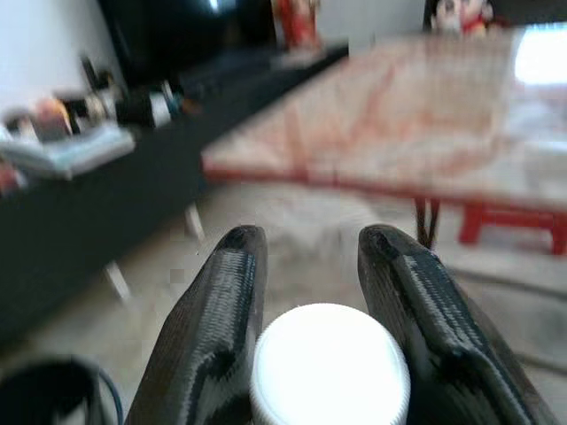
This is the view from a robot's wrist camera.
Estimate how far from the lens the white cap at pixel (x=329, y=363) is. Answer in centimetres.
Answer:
6.2
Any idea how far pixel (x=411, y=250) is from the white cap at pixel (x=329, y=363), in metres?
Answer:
0.031
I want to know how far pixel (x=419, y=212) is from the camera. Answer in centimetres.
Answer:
94.1
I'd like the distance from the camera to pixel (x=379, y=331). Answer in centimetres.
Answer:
6.5
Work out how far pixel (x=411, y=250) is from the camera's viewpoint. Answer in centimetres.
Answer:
7.7
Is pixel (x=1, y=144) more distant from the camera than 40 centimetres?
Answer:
yes
